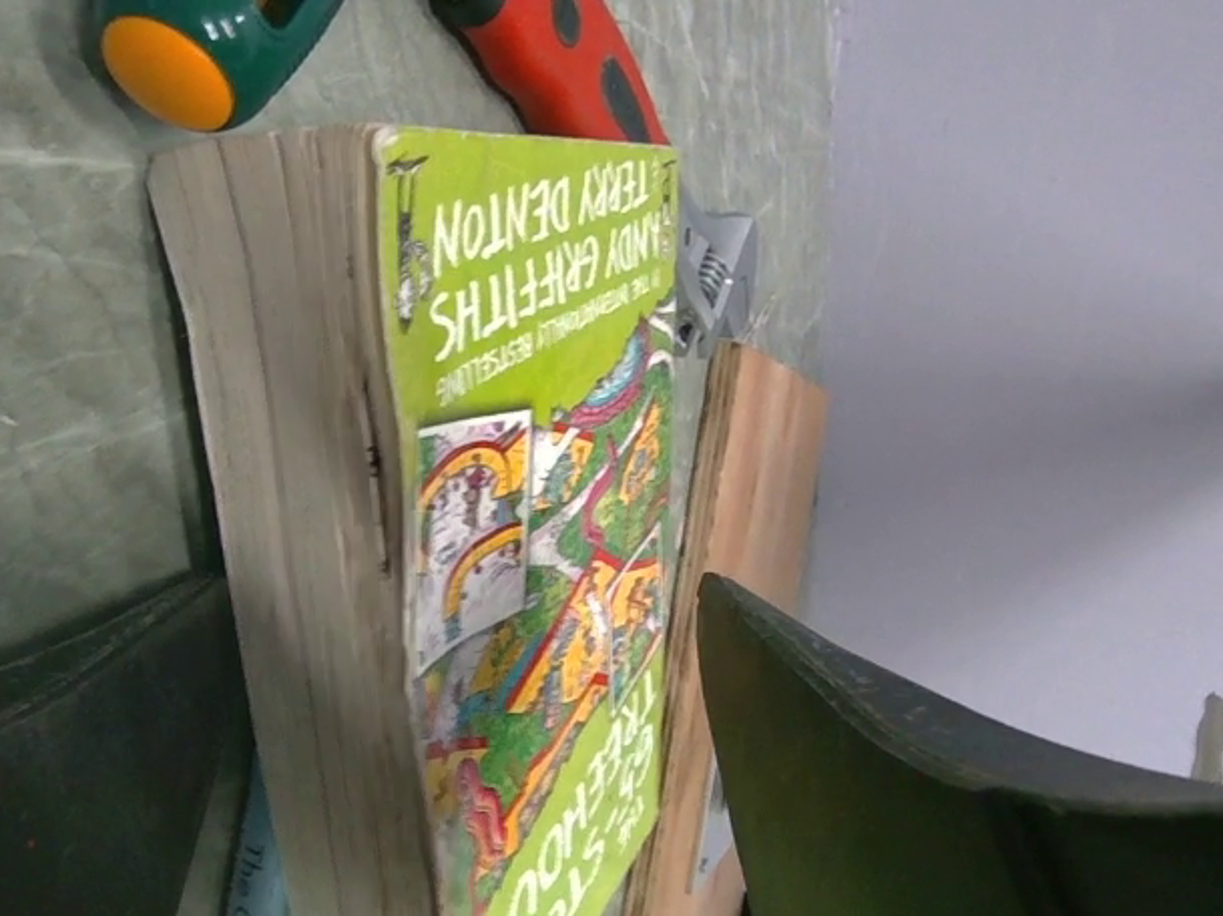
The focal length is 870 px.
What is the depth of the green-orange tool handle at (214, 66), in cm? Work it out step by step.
Actual size ≈ 2.5 cm
Edge pixels: (101, 66), (300, 66)
Apparent size = 300 - 101 = 199 px
Depth = focal length * actual size / apparent size = 870 * 2.5 / 199 = 10.9 cm
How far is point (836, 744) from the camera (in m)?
0.078
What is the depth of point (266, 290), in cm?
11.8
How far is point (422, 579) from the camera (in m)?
0.132
